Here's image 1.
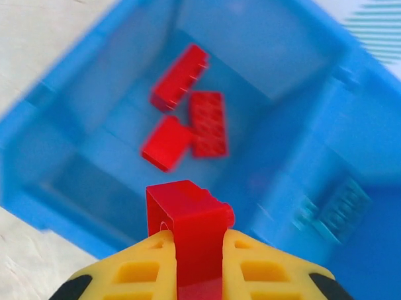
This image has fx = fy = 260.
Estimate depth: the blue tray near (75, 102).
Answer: approximately 16.2 centimeters
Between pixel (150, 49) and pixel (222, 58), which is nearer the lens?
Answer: pixel (150, 49)
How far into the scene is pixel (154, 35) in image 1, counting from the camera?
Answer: approximately 21.8 centimeters
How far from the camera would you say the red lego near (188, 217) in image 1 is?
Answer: approximately 8.0 centimeters
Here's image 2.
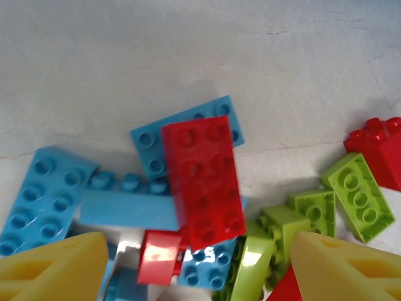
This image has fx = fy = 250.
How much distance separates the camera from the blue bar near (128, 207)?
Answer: approximately 13.2 centimeters
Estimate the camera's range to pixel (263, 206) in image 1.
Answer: approximately 15.4 centimeters
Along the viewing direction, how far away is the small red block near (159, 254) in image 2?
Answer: approximately 13.8 centimeters
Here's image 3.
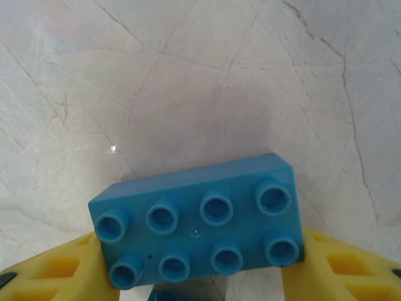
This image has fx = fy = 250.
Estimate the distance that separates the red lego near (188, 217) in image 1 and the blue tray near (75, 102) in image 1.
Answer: approximately 12.3 centimeters
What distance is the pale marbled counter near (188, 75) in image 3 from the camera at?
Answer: approximately 9.0 centimeters
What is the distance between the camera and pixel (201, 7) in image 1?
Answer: approximately 23.3 centimeters
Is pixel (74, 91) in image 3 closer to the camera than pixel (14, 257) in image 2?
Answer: no
